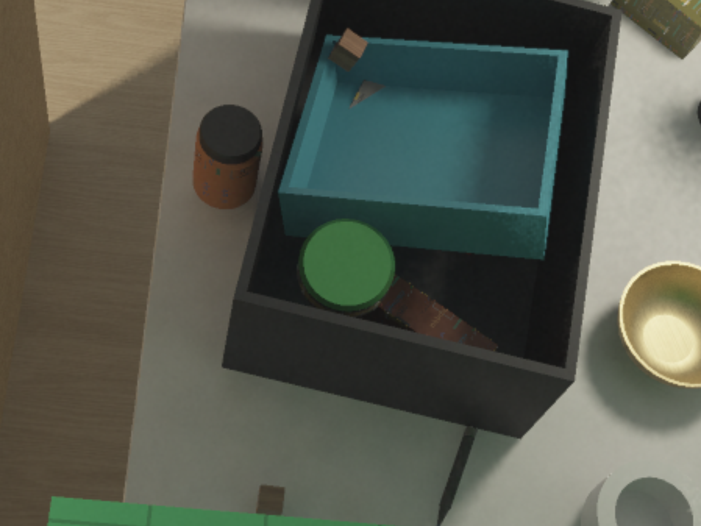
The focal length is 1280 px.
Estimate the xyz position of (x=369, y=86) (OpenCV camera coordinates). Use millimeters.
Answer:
(19, -179, 1302)

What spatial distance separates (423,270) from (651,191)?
279 millimetres

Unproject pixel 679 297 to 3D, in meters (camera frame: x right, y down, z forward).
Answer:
(0.341, 0.036, 1.325)

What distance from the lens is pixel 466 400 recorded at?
118.2 cm

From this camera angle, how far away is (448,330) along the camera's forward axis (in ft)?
4.04

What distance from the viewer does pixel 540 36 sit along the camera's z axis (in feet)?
4.31

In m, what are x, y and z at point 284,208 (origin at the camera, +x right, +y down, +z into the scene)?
(-0.059, -0.049, 1.158)

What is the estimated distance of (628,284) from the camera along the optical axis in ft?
4.20

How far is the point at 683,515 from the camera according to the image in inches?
47.61

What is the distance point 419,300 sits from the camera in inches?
48.86

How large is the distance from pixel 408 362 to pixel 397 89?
31.5 centimetres

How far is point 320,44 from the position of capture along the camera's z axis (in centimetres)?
139.9

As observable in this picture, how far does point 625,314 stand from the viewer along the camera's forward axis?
51.17 inches

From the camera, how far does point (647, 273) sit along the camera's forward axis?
1300 mm

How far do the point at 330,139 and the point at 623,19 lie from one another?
43.1cm

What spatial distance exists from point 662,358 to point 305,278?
41.2 centimetres
